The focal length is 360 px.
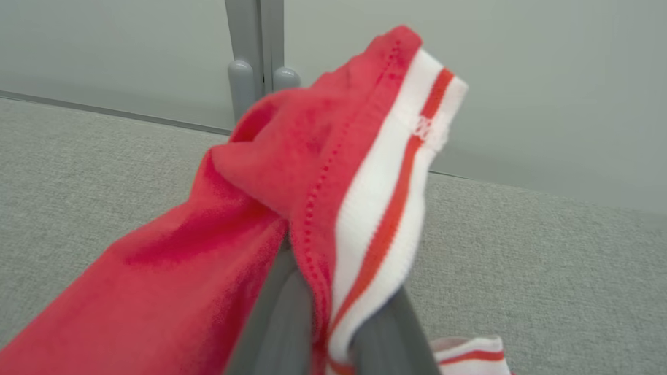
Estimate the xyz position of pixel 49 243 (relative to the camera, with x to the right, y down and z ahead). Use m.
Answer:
(-0.170, 0.034, 0.206)

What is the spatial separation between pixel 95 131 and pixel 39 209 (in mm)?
76

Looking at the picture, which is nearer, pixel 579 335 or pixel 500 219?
pixel 579 335

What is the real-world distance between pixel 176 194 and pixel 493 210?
231 mm

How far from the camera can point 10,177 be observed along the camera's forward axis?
9.08 inches

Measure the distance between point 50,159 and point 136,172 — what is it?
65mm

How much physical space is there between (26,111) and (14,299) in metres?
0.170

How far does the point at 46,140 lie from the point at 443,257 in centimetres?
30.1

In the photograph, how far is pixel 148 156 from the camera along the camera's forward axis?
0.261m

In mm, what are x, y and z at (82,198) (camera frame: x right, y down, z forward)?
(-166, 8, 229)

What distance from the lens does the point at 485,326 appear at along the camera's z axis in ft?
0.714

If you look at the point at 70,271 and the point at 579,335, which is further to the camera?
the point at 579,335

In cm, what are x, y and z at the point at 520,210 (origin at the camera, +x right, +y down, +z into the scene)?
(14.4, 1.8, 28.5)

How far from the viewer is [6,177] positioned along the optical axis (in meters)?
0.230

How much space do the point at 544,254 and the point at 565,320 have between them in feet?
0.153

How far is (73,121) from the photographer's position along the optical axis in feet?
0.892

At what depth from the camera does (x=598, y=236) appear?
280mm

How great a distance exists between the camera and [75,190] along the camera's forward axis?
23.3 cm

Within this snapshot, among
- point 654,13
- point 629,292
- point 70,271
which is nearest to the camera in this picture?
point 70,271

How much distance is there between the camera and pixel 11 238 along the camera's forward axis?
0.204 meters

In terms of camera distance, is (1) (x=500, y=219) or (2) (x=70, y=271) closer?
(2) (x=70, y=271)

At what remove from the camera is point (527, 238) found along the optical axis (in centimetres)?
26.5

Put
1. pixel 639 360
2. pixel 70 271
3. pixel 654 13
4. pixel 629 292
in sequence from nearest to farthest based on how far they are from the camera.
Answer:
pixel 70 271
pixel 639 360
pixel 629 292
pixel 654 13
